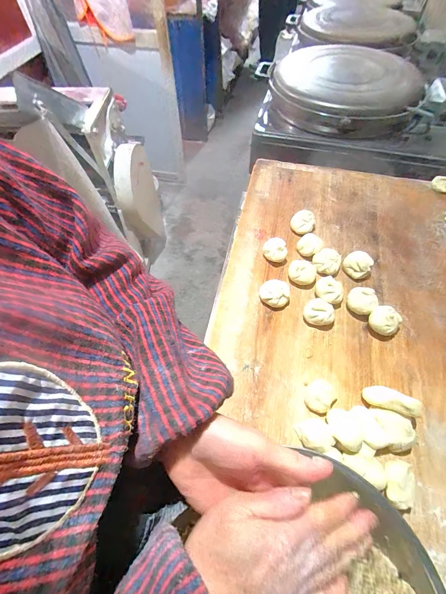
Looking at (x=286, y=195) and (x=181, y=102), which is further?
(x=181, y=102)

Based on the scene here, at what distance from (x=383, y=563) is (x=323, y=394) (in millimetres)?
181

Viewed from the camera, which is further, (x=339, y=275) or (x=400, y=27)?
(x=400, y=27)

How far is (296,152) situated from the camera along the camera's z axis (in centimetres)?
117.1

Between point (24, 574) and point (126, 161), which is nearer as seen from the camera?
point (24, 574)

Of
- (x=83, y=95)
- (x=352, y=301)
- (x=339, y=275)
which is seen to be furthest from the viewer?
(x=83, y=95)

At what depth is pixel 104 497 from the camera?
153mm

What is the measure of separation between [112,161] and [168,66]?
0.817m

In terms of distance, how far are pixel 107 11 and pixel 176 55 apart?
2.777ft

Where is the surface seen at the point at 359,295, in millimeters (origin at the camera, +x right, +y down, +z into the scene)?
(244, -3, 482)

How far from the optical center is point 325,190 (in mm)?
684

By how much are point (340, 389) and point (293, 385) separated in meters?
0.073

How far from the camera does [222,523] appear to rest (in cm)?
19.3

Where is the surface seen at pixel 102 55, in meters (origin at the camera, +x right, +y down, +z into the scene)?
(-0.674, -1.352, 1.515)

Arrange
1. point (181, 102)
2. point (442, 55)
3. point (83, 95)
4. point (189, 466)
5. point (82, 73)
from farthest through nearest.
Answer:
point (181, 102), point (82, 73), point (442, 55), point (83, 95), point (189, 466)

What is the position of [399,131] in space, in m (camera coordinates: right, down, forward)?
(0.648, -0.609, 0.990)

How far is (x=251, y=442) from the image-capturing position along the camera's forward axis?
19.8 cm

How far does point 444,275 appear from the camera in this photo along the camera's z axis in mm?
541

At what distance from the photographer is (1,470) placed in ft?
0.385

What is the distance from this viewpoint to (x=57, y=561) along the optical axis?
12.8cm

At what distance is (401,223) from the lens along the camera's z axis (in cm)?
62.6

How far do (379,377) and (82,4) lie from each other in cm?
205.6

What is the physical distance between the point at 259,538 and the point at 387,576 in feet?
0.708
